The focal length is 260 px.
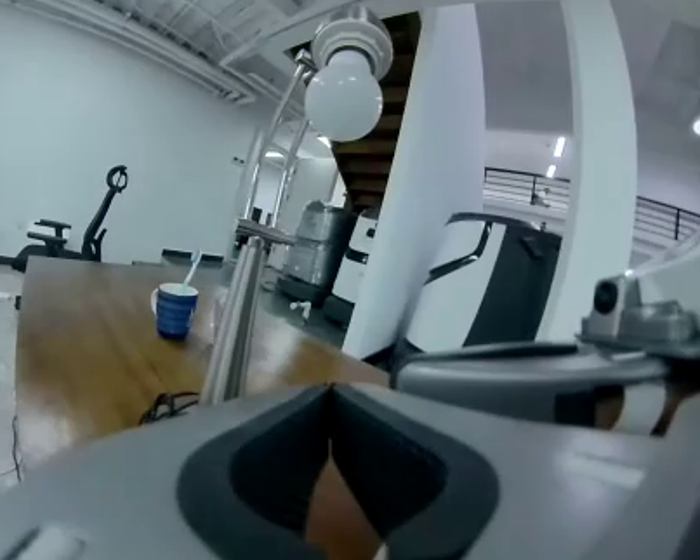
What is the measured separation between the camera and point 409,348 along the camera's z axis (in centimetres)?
147.4

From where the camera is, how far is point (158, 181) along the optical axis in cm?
236.4

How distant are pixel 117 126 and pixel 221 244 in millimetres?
2012

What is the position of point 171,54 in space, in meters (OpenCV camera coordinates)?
(-1.776, -2.263, 1.710)

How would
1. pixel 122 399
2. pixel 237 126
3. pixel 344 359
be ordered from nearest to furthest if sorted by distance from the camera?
pixel 122 399, pixel 344 359, pixel 237 126

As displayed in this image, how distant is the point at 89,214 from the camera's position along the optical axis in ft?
5.997

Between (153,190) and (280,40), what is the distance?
6.805ft

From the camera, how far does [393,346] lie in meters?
1.716

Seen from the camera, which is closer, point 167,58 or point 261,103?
point 167,58

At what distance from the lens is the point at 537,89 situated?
2.389 metres

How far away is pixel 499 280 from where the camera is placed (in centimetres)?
120.4

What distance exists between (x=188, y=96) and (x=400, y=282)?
10.200ft

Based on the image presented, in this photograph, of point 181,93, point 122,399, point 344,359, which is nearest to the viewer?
point 122,399

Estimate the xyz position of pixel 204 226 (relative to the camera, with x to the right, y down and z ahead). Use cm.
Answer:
(-192.4, -68.0, 308.4)

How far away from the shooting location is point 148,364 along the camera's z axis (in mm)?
323

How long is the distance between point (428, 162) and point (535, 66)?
2415 mm

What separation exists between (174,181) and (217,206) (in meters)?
0.706

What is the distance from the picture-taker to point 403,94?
192.9 cm

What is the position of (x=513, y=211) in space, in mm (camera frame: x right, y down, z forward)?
(3051, -1205, 4402)

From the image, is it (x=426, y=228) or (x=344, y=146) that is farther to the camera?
(x=344, y=146)

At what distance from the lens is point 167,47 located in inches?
63.92

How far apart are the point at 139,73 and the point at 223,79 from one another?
92.8cm

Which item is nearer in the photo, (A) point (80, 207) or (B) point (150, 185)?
(A) point (80, 207)
